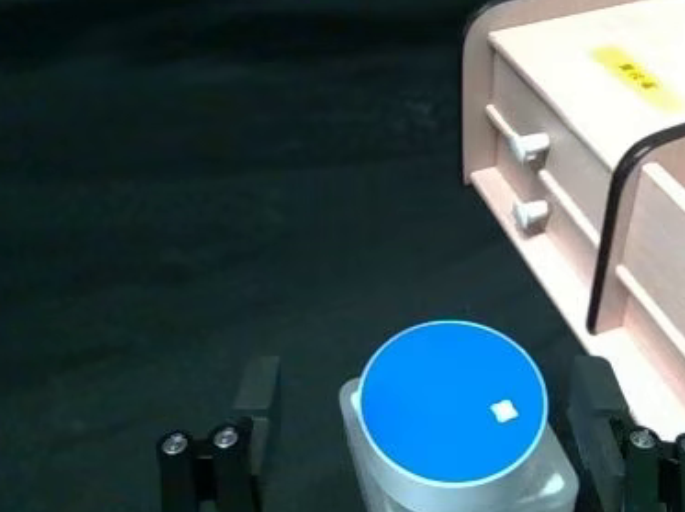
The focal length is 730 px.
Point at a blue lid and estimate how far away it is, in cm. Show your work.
Pixel: (454, 397)
Edges: (360, 402), (546, 402)
Size in the image = 546 - 360 = 186 px
Physical size: about 5.1 cm
Distance = focal length * physical size / size in the image = 730 * 5.1 / 186 = 20.0 cm
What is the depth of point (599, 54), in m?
0.29
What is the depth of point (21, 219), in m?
0.35
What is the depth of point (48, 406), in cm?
27.0
